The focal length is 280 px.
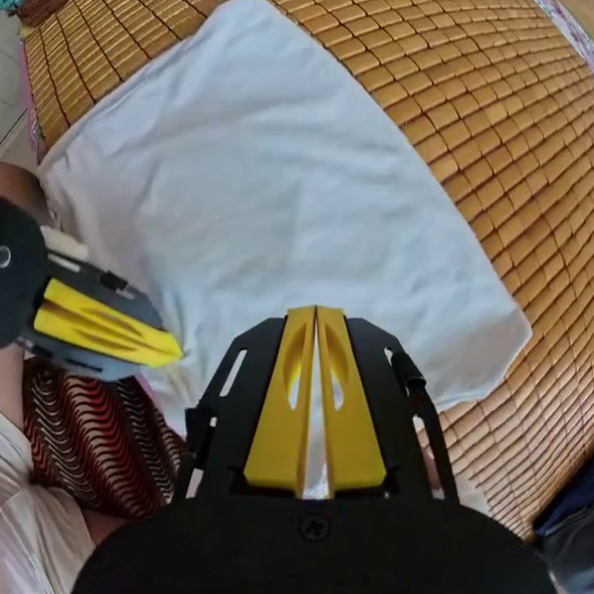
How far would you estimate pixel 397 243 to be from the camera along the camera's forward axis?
223 millimetres

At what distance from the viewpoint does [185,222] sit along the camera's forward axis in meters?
0.218

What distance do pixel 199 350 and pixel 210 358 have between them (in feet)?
0.037

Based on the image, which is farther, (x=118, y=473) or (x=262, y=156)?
(x=118, y=473)

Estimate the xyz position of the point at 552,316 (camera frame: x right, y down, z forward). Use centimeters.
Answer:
(28.9, 1.9, 23.4)

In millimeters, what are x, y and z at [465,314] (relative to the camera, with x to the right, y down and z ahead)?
(155, 15, 229)

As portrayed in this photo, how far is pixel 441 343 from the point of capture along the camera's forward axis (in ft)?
0.756

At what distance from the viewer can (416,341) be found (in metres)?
0.230

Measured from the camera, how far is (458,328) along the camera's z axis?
0.754 feet

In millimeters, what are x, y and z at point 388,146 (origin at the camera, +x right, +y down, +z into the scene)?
(77, -131, 216)

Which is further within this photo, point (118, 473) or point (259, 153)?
point (118, 473)

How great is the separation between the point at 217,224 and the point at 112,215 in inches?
4.03

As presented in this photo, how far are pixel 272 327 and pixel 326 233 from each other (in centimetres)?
13.7

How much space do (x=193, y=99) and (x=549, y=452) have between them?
587mm

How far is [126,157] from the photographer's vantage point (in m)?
0.214

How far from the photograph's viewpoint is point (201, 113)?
0.697 feet

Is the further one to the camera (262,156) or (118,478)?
(118,478)

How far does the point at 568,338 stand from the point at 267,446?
0.376m

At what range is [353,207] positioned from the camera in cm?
22.0

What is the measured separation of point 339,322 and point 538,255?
0.921 ft

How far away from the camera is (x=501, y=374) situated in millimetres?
226
